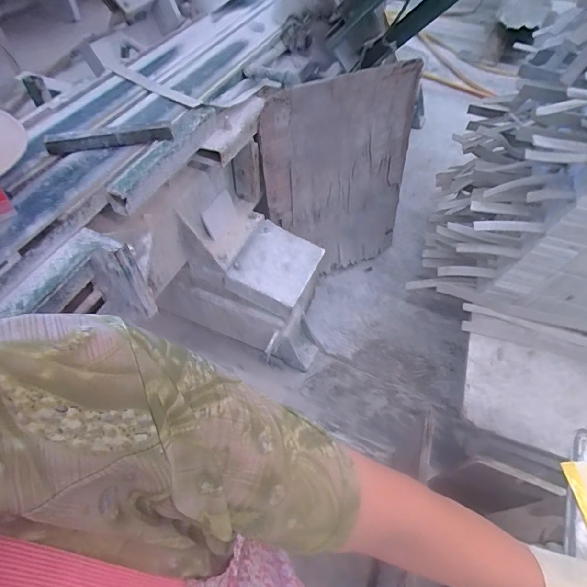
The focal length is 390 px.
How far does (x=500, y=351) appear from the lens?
116.2 cm

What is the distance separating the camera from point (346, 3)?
105.8cm

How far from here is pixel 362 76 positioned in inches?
45.46

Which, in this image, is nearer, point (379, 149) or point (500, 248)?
point (500, 248)

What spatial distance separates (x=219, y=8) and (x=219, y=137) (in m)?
0.794

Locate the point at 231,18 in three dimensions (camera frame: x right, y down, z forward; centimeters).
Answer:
(-22.7, -100.1, 141.0)

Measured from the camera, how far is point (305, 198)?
55.01 inches

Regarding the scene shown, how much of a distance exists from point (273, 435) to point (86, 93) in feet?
3.745

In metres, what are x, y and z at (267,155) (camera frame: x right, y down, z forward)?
(-0.082, -0.433, 1.212)

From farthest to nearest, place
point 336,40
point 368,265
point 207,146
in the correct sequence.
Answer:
point 368,265 → point 336,40 → point 207,146

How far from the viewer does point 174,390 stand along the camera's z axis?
17.8 centimetres

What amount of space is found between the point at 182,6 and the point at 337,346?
1440 mm

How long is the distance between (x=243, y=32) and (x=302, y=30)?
25.0 cm

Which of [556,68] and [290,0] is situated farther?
[290,0]

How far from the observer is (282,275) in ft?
3.966

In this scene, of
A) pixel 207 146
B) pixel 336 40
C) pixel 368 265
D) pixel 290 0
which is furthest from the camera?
pixel 368 265

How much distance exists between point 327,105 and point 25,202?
0.850 metres

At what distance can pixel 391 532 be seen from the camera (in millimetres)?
270

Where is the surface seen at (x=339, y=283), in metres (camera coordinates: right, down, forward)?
(0.194, -0.041, 1.617)

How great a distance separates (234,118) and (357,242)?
73.3cm

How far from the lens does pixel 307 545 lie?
0.795 feet

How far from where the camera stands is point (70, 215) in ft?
2.448

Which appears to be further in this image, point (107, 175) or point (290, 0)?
point (290, 0)
